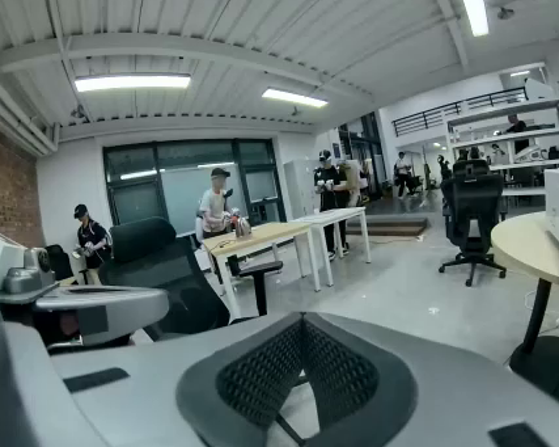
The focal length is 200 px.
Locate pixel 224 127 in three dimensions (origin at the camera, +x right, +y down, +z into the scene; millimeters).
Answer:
(-1143, -1914, 3748)

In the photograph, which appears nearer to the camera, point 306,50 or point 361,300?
point 361,300

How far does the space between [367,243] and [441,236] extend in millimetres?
1350

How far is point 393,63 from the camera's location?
7.556 ft

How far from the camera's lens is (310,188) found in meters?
4.49

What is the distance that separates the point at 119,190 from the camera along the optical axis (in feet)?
10.30

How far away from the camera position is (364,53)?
209.1 centimetres

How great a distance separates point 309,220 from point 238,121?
2.98 m

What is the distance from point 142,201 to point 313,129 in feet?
14.30

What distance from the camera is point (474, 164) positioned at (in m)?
1.07

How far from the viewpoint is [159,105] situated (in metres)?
2.69

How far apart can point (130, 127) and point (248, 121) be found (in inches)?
90.56

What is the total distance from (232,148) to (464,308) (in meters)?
4.72

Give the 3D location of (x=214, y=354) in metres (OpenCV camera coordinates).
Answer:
(-0.025, 0.048, 0.066)

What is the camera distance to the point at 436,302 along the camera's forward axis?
1.31 m

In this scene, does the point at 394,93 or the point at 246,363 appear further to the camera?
the point at 394,93

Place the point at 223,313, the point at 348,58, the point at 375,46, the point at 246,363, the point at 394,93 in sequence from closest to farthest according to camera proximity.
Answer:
1. the point at 246,363
2. the point at 223,313
3. the point at 375,46
4. the point at 348,58
5. the point at 394,93

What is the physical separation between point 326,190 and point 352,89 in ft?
6.94

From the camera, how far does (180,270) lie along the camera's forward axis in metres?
1.03

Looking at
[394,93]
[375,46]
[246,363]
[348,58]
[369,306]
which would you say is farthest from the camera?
[394,93]

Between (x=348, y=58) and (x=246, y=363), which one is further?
(x=348, y=58)

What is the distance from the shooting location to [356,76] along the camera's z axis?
107.47 inches

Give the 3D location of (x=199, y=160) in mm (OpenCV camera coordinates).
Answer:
(-1684, -1292, 3947)
